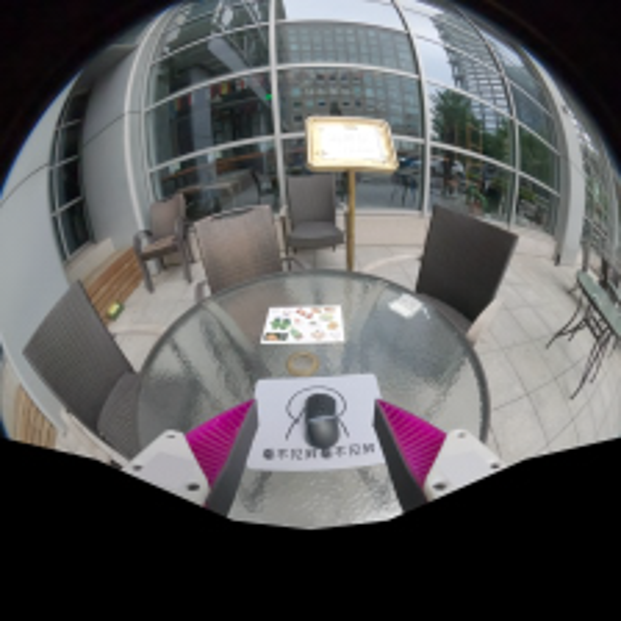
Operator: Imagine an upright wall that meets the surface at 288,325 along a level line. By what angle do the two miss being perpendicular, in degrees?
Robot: 1°.
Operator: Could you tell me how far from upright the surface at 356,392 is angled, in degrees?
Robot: 89°.
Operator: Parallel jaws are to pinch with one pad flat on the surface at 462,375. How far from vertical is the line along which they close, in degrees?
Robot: 0°.
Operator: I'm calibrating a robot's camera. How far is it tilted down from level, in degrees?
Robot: 37°.
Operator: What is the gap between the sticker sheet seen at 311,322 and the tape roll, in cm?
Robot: 4.5 cm.
